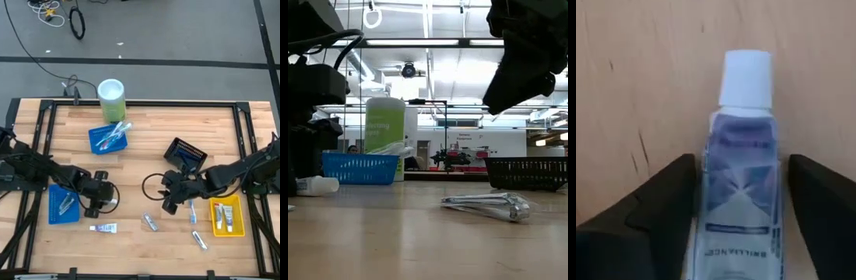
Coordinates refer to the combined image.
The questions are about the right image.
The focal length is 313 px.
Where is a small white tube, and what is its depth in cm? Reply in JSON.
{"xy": [740, 185], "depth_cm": 8.3}
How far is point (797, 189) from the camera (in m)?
0.096
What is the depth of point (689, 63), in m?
0.103
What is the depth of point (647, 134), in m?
0.102
